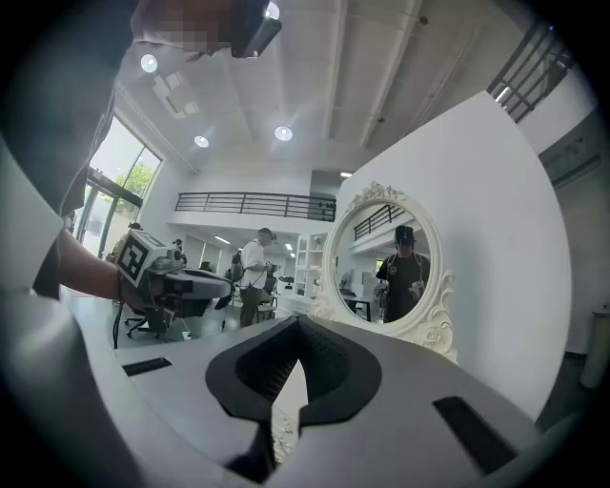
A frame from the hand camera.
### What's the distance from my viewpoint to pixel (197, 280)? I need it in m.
Roughly 0.18 m.

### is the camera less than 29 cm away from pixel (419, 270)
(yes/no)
no

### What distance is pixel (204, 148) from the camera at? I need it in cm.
It's about 397 cm away.

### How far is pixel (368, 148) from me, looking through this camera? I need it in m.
4.20 m.

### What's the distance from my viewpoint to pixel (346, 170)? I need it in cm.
Maybe 459 cm.

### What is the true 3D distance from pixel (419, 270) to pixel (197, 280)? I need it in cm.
Roughly 73 cm in a straight line.

